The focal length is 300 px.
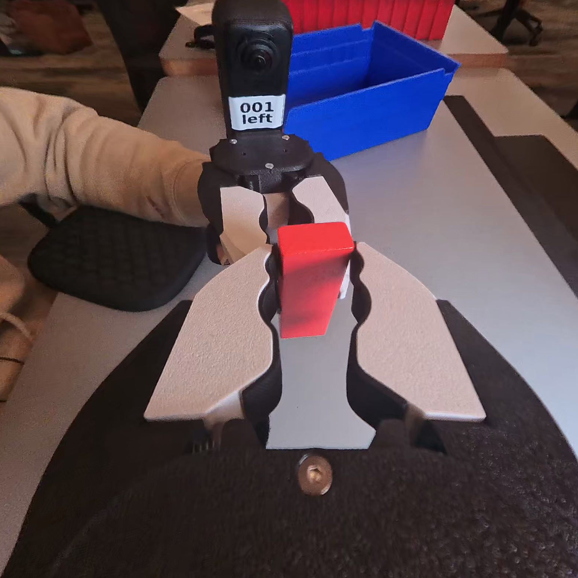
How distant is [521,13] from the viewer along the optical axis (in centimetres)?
242.4

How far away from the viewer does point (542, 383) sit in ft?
0.846

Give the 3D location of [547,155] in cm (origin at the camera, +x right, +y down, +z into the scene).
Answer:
(41.4, -21.4, 42.4)

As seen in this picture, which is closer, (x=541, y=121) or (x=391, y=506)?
(x=391, y=506)

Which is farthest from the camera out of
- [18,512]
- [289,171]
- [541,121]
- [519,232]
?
[541,121]

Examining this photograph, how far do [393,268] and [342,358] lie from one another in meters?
0.195

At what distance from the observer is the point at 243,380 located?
72mm

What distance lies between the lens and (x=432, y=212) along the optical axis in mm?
375

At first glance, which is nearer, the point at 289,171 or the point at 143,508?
the point at 143,508

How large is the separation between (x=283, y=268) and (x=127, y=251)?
0.926ft

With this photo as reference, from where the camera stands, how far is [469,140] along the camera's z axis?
1.491ft

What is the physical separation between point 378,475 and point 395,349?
3.2 cm

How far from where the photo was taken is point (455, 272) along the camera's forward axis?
12.79 inches

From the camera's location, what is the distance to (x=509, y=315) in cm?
29.3

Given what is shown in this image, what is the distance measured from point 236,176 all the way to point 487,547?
0.205 meters

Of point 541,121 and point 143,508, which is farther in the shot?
point 541,121

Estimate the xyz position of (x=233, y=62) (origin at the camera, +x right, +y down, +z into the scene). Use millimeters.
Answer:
(-32, -135, 171)

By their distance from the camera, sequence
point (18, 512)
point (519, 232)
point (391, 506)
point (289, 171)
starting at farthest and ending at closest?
point (519, 232)
point (18, 512)
point (289, 171)
point (391, 506)

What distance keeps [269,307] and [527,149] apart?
568 millimetres

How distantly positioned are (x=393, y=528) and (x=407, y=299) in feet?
0.199

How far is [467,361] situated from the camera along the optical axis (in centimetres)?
7.2

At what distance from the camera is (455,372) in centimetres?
6.9

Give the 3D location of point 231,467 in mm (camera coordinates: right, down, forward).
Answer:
(-9, 30, 54)
